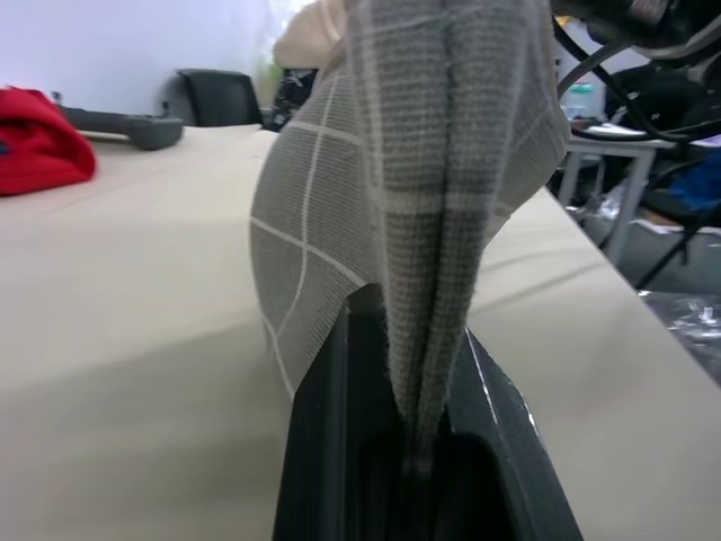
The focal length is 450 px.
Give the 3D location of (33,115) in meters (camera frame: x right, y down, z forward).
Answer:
(-0.282, -0.137, 0.383)

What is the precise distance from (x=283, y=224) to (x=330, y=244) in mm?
26

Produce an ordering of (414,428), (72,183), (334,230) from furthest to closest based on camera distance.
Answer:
(72,183)
(334,230)
(414,428)

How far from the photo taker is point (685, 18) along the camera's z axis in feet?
0.735

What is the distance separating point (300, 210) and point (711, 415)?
0.551 feet

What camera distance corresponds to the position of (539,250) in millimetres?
306

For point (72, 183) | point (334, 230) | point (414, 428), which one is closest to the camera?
point (414, 428)

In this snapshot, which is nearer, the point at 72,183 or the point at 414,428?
the point at 414,428

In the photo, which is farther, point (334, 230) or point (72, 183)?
point (72, 183)

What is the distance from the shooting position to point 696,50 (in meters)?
0.236

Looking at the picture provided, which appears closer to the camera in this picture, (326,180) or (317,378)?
(317,378)

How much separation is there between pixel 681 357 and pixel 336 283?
0.177 m

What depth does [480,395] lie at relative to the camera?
63 millimetres

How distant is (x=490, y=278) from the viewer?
26.0 centimetres

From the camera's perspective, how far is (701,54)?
24.0cm

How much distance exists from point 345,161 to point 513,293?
0.166m

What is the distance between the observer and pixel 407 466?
60mm

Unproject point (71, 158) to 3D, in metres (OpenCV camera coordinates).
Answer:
(-0.264, -0.106, 0.406)

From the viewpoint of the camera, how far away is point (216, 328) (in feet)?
0.639

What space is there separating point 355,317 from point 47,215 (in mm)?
345

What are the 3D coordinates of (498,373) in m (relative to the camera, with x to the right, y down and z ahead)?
(0.022, 0.016, 0.069)

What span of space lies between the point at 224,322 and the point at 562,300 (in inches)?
7.00

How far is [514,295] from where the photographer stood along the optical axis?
0.242 m
